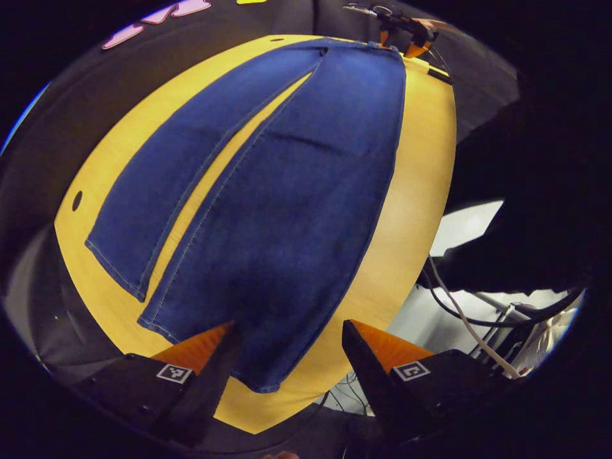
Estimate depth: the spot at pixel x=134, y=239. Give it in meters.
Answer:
Approximately 0.194 metres
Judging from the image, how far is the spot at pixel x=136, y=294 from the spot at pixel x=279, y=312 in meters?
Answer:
Approximately 0.184 metres
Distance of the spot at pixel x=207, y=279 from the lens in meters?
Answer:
Approximately 0.180 metres
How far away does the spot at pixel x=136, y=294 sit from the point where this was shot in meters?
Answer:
Approximately 0.174 metres
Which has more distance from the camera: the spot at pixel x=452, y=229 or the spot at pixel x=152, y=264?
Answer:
The spot at pixel x=452, y=229
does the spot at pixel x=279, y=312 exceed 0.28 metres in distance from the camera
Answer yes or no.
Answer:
No
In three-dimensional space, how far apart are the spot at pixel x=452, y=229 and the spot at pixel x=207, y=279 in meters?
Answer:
Approximately 1.128 metres
